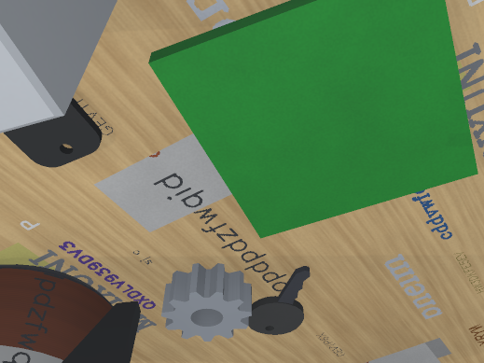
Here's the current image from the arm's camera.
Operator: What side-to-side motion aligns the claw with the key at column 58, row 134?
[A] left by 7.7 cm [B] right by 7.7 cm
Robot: A
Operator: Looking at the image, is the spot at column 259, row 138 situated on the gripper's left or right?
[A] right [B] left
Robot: B
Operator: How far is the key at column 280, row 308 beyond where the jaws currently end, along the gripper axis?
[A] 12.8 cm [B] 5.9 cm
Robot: B
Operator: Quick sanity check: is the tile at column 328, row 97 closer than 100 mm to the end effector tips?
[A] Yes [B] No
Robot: A
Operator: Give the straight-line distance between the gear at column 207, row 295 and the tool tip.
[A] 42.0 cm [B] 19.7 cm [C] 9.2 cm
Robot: C
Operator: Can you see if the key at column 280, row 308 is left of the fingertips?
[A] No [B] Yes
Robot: B
